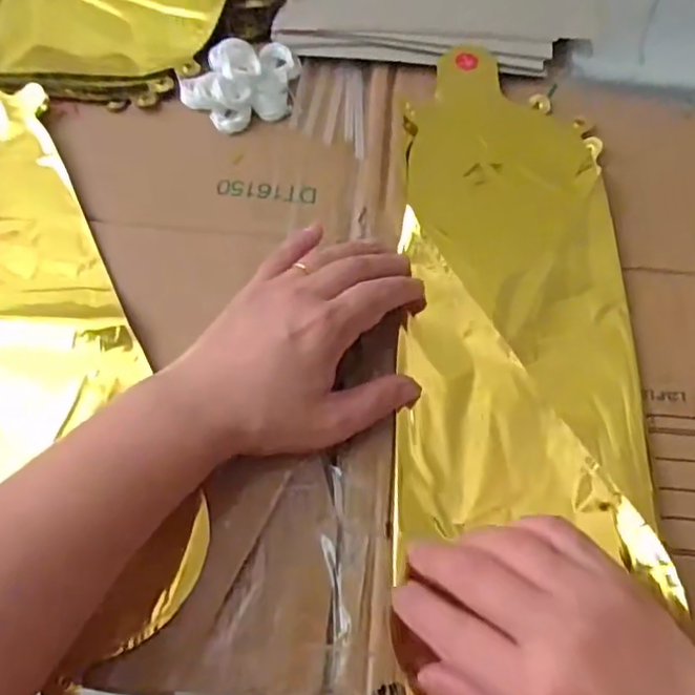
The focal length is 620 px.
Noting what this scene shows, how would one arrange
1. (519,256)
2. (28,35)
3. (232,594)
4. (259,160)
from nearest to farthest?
(232,594)
(519,256)
(259,160)
(28,35)

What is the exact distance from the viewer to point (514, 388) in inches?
13.22

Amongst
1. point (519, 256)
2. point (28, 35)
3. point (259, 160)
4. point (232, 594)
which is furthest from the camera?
point (28, 35)

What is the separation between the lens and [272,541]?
0.313 meters

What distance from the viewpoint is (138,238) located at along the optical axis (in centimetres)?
38.2

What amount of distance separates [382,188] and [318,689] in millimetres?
285

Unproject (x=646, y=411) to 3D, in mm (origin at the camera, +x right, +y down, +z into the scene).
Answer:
(160, 34, 332)

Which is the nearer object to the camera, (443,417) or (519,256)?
(443,417)

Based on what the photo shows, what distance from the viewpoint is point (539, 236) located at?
1.239ft

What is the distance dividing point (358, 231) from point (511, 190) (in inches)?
4.01

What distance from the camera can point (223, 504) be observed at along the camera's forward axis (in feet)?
1.038

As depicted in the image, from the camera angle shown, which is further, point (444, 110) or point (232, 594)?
point (444, 110)

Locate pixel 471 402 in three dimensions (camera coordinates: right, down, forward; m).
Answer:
(0.067, 0.030, 0.335)

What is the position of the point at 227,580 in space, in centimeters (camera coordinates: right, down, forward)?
(-5.9, 11.4, 30.5)

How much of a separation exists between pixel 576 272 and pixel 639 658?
21.3cm

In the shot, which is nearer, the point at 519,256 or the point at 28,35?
the point at 519,256

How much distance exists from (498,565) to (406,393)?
10.3 cm

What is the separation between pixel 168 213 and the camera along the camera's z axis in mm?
391

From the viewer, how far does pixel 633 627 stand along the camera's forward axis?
0.230m

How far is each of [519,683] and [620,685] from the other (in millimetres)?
35

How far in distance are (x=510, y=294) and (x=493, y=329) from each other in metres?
0.026

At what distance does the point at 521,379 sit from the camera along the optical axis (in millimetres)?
338

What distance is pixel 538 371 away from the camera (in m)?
0.340
